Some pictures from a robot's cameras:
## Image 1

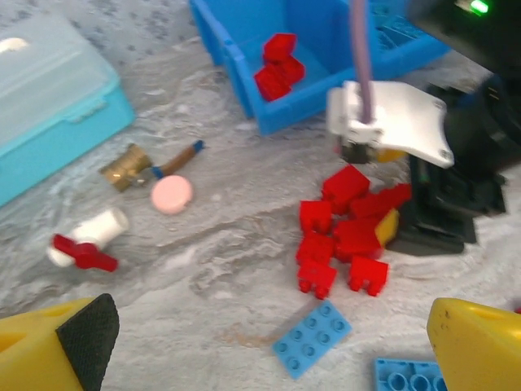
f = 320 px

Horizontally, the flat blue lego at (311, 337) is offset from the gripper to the right.
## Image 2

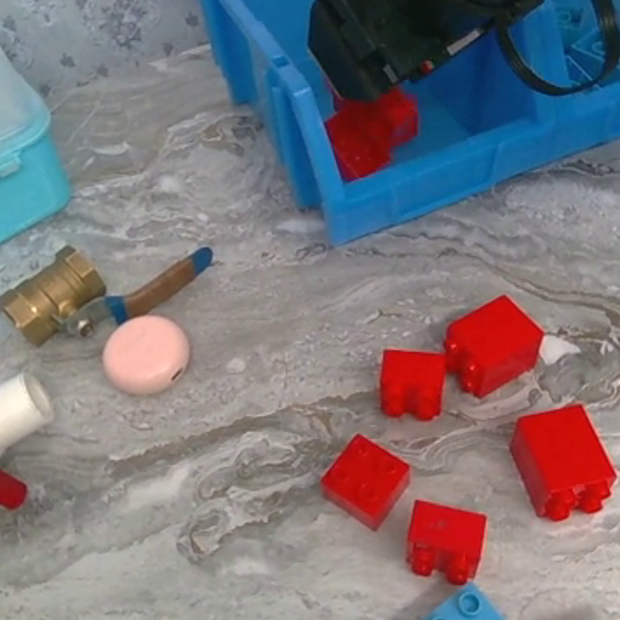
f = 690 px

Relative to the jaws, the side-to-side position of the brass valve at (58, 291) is 5.9 inches left.
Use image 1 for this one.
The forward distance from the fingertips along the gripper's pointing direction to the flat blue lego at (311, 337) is 4.8 inches.
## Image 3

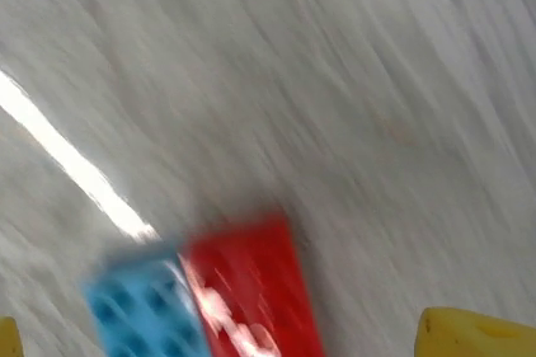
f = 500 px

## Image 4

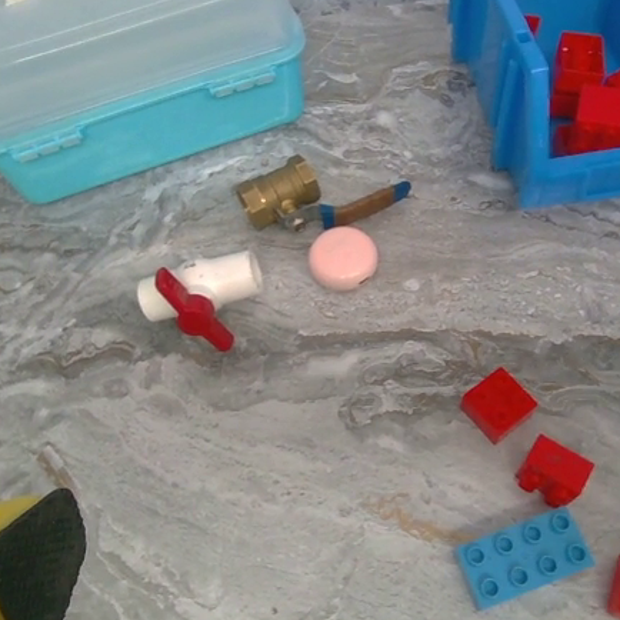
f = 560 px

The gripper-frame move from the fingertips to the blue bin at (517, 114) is 4.6 inches right, 1.2 inches up and 13.2 inches forward.
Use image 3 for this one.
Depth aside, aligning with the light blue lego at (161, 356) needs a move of 0.6 inches left and 1.9 inches down.
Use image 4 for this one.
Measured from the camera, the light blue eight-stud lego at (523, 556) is 11.3 inches away.
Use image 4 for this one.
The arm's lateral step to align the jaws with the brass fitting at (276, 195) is 2.0 inches left.
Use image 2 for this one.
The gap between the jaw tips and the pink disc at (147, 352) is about 12.1 inches.
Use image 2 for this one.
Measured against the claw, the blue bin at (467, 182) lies right.
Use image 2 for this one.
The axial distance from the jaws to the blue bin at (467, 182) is 13.5 inches.
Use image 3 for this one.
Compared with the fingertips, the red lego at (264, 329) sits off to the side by 0.6 inches right.
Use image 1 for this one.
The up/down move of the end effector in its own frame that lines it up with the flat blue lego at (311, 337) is 6.0 inches down.
